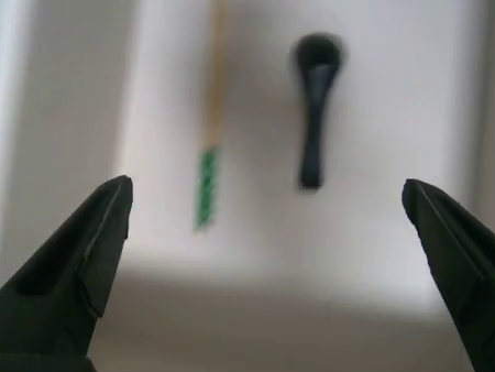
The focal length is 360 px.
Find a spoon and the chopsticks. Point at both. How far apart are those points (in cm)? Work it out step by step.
Spoon: pixel (315, 110), depth ≈ 31.9 cm
Chopsticks: pixel (211, 110), depth ≈ 33.8 cm
Gap in the image plane ≈ 9.3 cm
Depth gap = 33.8 − 31.9 = 1.9 cm
Total distance = √(gap in the image plane² + depth gap²) = √(9.3² + 1.9²) = 9.5 cm
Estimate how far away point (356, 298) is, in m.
0.312
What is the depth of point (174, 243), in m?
0.335
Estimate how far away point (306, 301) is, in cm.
31.9
